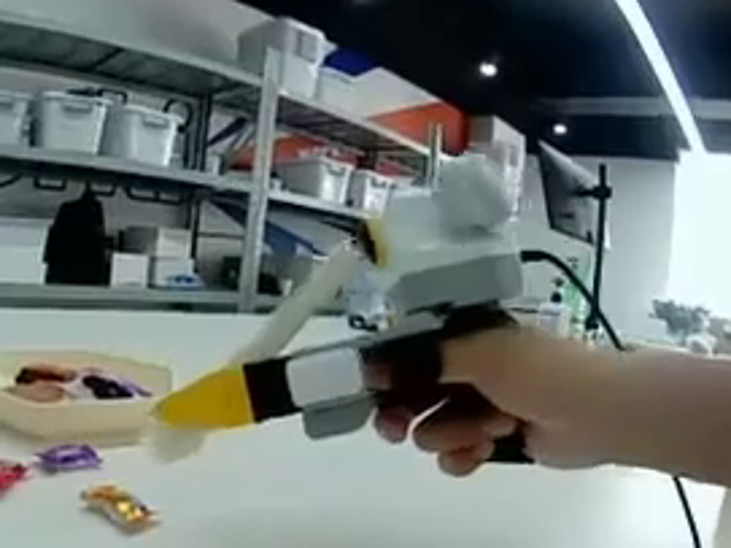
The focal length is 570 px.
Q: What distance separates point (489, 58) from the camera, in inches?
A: About 184.8 in
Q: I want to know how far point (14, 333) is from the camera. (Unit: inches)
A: About 30.1 in
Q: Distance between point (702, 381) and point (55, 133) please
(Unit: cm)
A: About 233.5 cm
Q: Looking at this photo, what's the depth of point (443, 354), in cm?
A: About 26.4 cm
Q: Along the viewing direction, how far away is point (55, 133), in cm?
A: About 200.9 cm
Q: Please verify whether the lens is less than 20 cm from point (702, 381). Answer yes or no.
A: No
